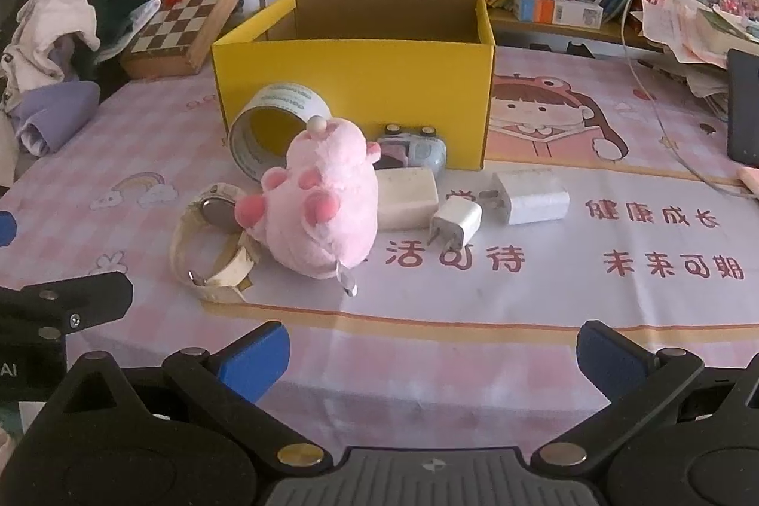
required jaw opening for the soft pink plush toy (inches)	4.1
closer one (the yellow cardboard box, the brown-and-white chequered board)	yellow cardboard box
